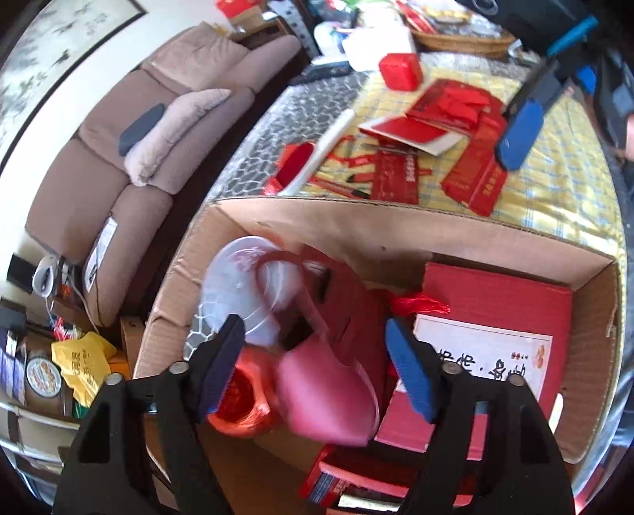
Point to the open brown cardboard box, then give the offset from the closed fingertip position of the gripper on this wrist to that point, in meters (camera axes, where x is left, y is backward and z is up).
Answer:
(356,222), offset (-0.029, -0.036, 0.057)

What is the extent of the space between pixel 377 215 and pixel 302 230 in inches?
3.09

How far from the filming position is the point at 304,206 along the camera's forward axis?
17.3cm

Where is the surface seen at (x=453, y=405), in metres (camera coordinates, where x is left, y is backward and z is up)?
(-0.041, -0.053, -0.044)

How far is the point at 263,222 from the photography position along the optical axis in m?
0.22

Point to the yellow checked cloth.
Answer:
(554,186)

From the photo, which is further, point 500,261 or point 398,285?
point 398,285

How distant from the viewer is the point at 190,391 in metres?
0.06

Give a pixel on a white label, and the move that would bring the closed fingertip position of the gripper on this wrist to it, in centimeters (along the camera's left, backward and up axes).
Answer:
(487, 344), offset (-10.5, 1.7, -2.0)

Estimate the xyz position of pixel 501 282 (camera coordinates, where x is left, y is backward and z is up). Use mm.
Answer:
(-121, -124, -18)

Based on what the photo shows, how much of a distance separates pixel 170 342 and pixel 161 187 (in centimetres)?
83.0

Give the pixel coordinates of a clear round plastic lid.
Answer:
(241, 284)

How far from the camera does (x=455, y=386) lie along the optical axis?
61mm

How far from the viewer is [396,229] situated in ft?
0.50

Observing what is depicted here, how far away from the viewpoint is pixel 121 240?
2.335 feet

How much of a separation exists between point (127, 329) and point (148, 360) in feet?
2.48

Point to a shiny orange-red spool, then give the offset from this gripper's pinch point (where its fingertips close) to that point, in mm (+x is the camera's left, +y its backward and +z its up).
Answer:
[241, 403], offset (70, -68, -109)

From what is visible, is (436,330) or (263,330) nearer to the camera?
(436,330)

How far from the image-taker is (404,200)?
28.0 cm

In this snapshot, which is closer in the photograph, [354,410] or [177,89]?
[354,410]

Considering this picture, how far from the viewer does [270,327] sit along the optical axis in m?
0.17

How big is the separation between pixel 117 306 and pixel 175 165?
601mm

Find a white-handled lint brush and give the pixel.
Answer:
(317, 154)
